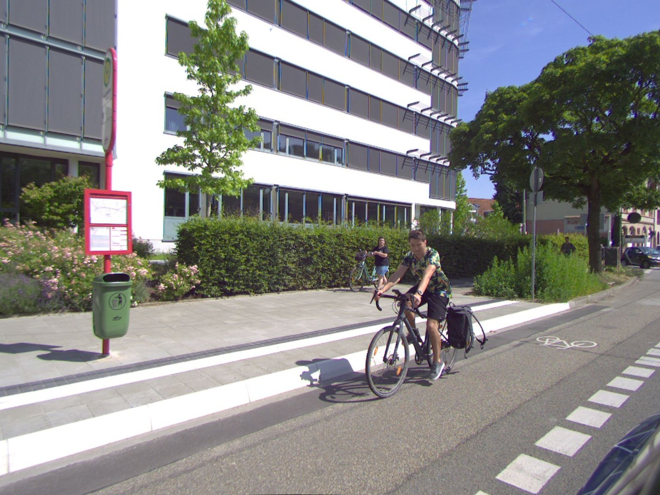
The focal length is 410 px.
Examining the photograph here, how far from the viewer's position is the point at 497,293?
11598mm

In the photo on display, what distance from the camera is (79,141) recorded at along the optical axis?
44.9 feet

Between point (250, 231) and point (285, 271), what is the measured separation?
1534 millimetres

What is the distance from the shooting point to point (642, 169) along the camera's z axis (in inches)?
699

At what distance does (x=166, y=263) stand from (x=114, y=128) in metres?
5.70

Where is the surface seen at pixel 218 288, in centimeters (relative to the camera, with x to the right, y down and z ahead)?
(-265, 93, 954)

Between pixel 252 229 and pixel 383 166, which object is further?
pixel 383 166

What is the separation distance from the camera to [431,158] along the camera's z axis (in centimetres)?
3019

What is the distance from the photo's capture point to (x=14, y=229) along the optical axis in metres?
9.12

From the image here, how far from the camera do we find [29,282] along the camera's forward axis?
7.10m

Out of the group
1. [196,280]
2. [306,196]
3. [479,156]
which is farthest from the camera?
[306,196]

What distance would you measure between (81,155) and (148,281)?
7.93 metres

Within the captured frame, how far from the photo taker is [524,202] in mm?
64494

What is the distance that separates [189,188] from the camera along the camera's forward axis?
36.1 feet

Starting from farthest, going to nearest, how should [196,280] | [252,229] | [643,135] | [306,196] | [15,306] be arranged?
1. [306,196]
2. [643,135]
3. [252,229]
4. [196,280]
5. [15,306]

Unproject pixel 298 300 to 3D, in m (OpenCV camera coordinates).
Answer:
(-0.74, 1.16, 9.33)

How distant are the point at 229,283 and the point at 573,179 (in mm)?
16202

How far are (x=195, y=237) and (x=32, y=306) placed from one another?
132 inches

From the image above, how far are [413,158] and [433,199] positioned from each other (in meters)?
3.64

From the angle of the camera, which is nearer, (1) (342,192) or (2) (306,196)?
(1) (342,192)

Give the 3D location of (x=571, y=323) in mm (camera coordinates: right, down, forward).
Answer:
(4738, 1439, 8493)

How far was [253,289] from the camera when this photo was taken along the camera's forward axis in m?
10.2

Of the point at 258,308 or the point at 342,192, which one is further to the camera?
the point at 342,192
